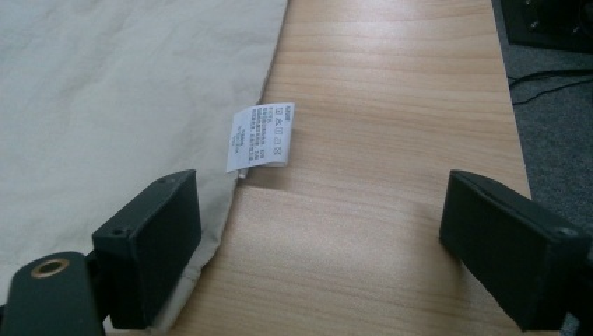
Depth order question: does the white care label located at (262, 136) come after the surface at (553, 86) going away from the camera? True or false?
False

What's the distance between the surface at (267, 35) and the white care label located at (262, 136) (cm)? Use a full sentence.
The distance separating the surface at (267, 35) and the white care label located at (262, 136) is roughly 6.4 centimeters.

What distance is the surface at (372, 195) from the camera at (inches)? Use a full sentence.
From the lens, the surface at (372, 195) is about 4.5 inches away.

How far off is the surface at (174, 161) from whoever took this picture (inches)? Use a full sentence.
The distance between the lens and the surface at (174, 161) is 4.9 inches.

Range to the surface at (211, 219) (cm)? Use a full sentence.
The surface at (211, 219) lies at roughly 11.2 centimeters from the camera.

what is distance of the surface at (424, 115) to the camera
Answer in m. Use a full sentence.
The distance from the camera to the surface at (424, 115) is 0.130 meters.

